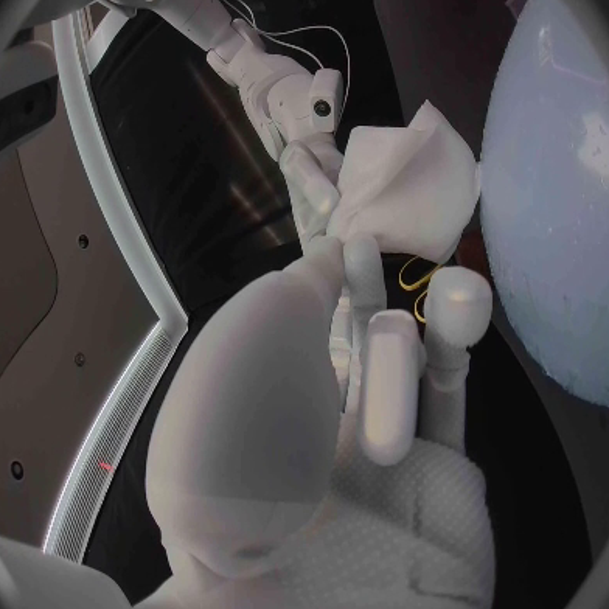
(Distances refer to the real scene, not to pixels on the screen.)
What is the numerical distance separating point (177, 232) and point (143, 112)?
66.6 centimetres

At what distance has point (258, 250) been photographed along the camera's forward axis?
50.80 inches

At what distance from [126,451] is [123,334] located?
22.84 inches

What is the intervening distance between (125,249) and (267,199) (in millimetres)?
1001

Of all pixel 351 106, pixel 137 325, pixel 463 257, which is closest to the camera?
pixel 463 257

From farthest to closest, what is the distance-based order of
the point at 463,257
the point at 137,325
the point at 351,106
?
the point at 137,325, the point at 351,106, the point at 463,257

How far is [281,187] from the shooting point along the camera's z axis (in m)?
1.080

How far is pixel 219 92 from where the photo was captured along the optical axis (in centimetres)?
81.1

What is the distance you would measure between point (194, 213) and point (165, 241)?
0.327 m

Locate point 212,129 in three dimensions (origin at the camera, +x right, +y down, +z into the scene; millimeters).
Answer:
(-485, -746, 911)

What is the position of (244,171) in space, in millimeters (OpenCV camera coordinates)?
(-321, -578, 1032)

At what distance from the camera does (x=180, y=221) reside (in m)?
1.183

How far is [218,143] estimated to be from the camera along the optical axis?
3.118 ft

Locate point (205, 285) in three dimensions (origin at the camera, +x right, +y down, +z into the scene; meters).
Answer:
(-0.716, -0.116, 1.430)

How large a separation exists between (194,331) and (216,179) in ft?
2.883

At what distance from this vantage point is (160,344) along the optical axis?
50.72 inches

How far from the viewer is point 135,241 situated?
115.4cm

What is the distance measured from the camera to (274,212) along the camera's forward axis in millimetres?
1160

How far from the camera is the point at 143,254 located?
3.974ft

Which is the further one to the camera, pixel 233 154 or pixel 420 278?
pixel 233 154

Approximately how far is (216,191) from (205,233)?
9.63 inches

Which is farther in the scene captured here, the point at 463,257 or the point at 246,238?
the point at 246,238

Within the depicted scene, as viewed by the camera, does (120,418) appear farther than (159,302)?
No
